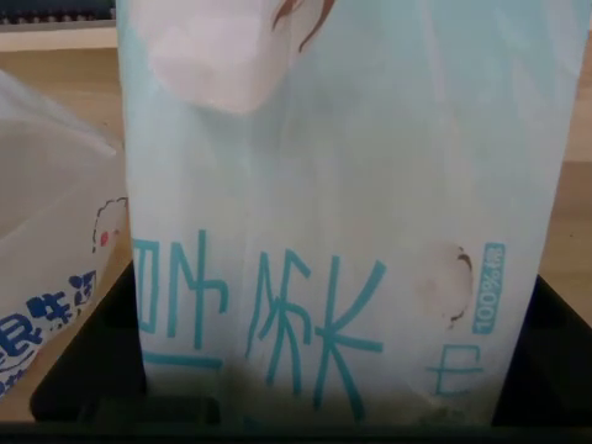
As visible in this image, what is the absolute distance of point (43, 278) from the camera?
8.33 inches

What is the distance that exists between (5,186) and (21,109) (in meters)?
0.068

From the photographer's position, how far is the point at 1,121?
0.244 meters

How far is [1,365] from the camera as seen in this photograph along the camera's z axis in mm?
186

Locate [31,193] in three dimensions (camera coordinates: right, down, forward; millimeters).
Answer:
(-190, -21, 287)

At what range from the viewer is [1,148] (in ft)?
0.870

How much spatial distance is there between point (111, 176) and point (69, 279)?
0.074 meters

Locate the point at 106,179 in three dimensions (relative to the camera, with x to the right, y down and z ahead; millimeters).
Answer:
(-123, -28, 262)

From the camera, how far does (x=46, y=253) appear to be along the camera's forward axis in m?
0.214

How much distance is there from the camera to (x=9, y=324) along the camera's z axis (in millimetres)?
191

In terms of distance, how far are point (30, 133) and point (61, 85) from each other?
25.3 centimetres

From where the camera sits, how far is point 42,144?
0.263 metres

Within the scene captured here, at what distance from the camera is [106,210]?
10.42 inches

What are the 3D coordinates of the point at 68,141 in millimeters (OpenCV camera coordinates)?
(-146, -52, 257)

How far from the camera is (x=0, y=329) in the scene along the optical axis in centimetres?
18.7
